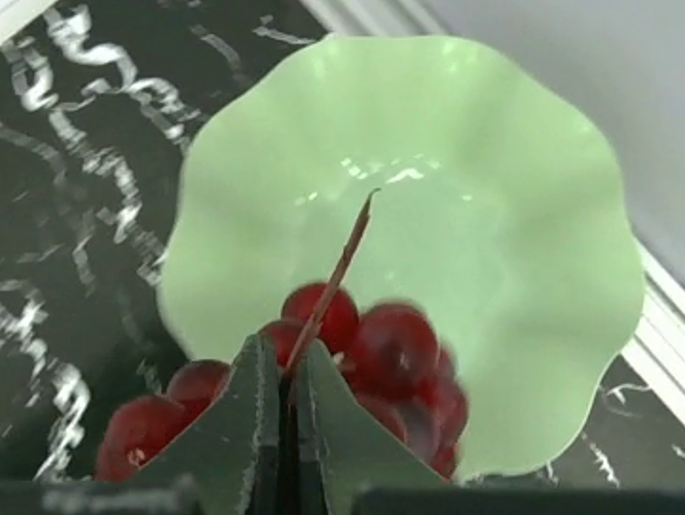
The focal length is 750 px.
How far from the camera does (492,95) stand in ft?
1.232

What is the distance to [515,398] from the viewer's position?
36.3 centimetres

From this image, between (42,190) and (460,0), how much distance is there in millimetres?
267

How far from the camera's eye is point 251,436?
0.094m

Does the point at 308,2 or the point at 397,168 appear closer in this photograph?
the point at 397,168

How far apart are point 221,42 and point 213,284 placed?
0.164m

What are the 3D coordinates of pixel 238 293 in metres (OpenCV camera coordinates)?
(-0.053, 0.018, 0.375)

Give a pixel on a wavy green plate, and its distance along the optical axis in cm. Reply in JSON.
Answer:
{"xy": [499, 196], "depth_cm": 40.1}

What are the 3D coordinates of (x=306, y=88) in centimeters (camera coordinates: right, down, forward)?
(-1.9, -8.6, 37.8)

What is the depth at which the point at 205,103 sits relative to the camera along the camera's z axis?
1.437 feet

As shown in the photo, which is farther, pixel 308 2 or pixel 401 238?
pixel 308 2

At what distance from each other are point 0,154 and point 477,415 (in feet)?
1.028

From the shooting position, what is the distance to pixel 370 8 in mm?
463

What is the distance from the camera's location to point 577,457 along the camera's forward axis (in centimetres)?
39.3

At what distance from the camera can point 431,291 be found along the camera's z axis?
403 millimetres

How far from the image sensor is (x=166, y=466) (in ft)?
0.274

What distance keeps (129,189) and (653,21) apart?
0.284 m

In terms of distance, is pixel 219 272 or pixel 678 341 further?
pixel 678 341
